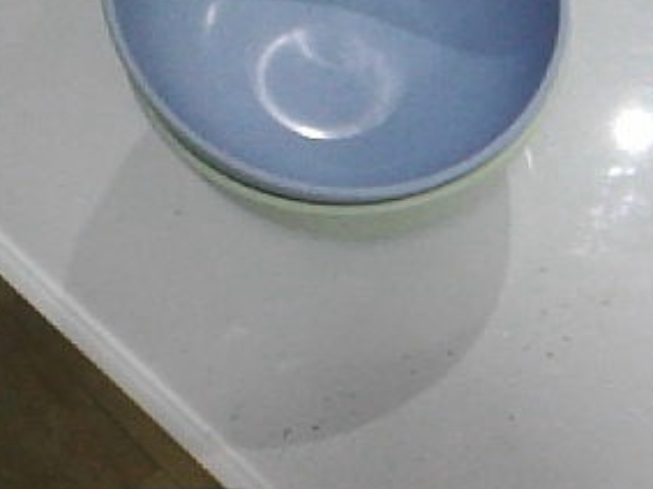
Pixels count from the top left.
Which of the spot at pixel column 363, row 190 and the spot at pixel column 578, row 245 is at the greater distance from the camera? The spot at pixel column 578, row 245
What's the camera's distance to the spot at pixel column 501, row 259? 36.2 centimeters
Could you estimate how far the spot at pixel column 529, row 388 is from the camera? 34.1 centimeters
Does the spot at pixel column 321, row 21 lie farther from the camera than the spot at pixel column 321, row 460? Yes
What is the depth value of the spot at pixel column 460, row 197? 32.8 centimeters
